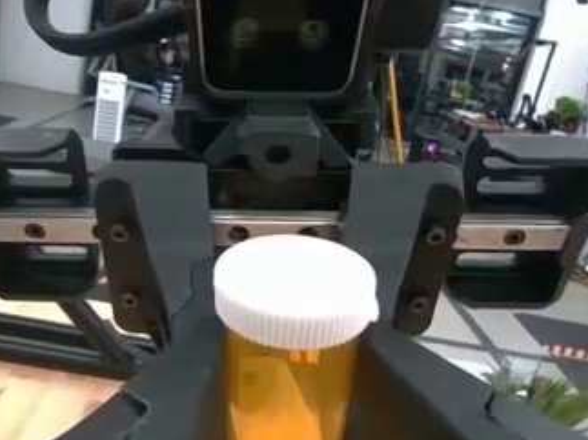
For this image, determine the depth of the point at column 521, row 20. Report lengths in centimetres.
547.9 centimetres from the camera.

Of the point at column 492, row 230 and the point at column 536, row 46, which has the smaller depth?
The nearer one is the point at column 492, row 230.

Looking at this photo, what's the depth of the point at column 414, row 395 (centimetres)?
Close to 7.9 centimetres.

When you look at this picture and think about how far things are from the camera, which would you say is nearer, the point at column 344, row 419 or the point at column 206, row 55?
Looks like the point at column 344, row 419.

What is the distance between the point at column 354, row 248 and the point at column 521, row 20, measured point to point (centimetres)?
Just about 595.3 centimetres.

